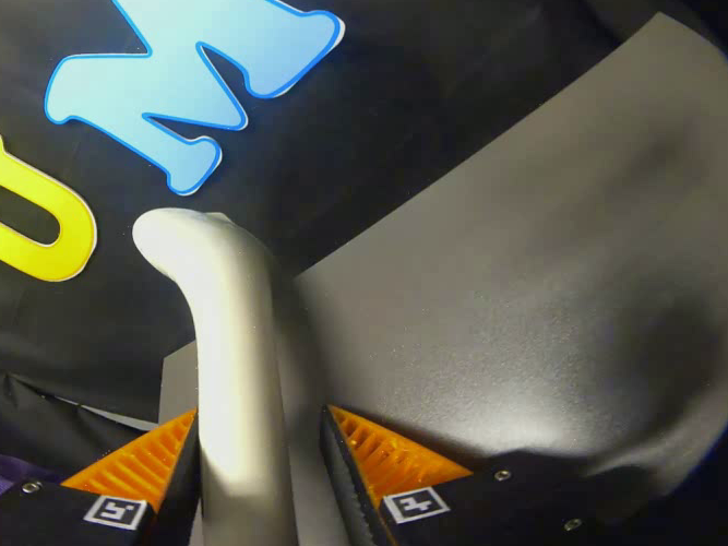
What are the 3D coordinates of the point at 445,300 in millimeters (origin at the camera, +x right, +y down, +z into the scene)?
(35, 13, 148)

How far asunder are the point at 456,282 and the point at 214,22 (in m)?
0.427

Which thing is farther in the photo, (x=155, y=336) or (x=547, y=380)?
(x=155, y=336)

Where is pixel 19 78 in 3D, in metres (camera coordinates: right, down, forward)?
(-0.454, -0.329, 0.246)

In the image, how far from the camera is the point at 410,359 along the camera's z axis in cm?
14.5

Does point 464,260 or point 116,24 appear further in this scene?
point 116,24

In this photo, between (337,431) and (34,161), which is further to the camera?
(34,161)

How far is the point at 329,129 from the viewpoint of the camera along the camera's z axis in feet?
1.472

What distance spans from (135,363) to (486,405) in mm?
895

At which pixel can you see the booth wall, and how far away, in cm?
[477, 49], 39.7 cm

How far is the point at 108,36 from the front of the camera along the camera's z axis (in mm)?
265

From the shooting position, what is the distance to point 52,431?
642 mm

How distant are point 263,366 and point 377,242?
9.6 centimetres

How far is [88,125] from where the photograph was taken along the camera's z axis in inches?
13.70

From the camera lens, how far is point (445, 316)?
5.68 inches

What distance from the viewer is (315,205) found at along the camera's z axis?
535 mm

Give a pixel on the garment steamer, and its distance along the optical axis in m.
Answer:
(236, 379), 0.117 m

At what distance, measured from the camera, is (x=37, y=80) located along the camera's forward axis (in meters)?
0.264

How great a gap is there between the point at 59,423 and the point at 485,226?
1.165 meters

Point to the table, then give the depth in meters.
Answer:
(532, 270), 0.128 meters
